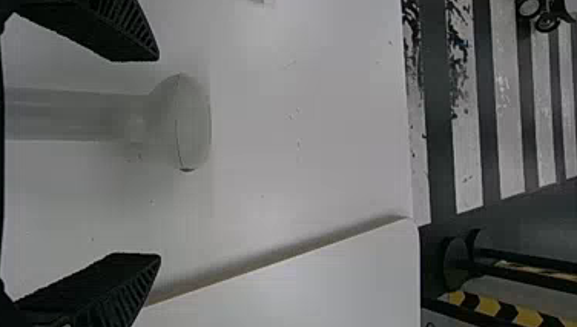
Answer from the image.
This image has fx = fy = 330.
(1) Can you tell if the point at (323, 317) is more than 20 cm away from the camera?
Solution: yep
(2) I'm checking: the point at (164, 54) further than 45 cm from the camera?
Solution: nope
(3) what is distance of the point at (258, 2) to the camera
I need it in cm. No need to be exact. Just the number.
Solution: 33
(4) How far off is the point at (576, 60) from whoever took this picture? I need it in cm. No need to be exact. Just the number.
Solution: 419
